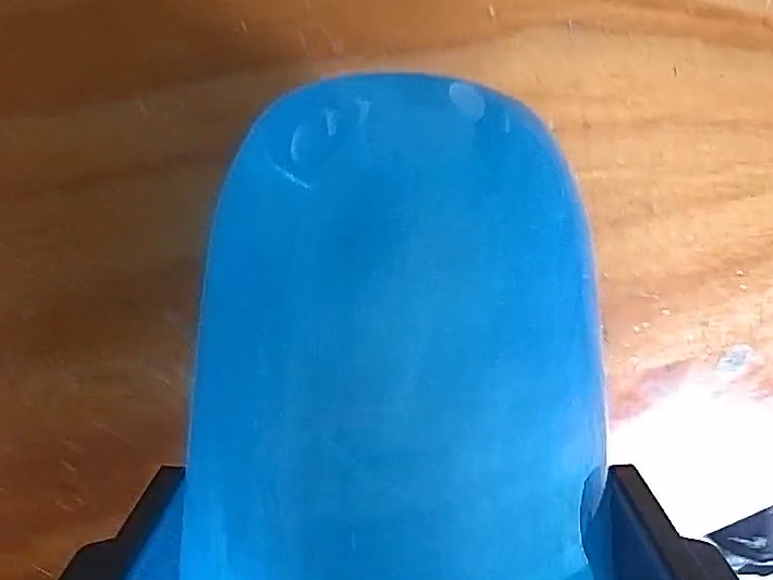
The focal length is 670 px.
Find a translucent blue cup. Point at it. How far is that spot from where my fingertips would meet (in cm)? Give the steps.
Where the fingertips would meet: at (390, 478), depth ≈ 13.1 cm
Translucent blue cup: at (392, 555), depth ≈ 7.5 cm
Ahead = object depth - fingertip depth = 7.5 - 13.1 = -5.6 cm
Right of the fingertips ≈ 0.0 cm
Down from the fingertips ≈ -0.5 cm
Straight-line distance = √(ahead² + right² + down²) = √((-5.6)² + 0.0² + (-0.5)²) = 5.6 cm
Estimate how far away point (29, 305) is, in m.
0.129
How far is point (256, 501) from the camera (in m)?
0.081
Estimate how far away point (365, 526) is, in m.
0.077
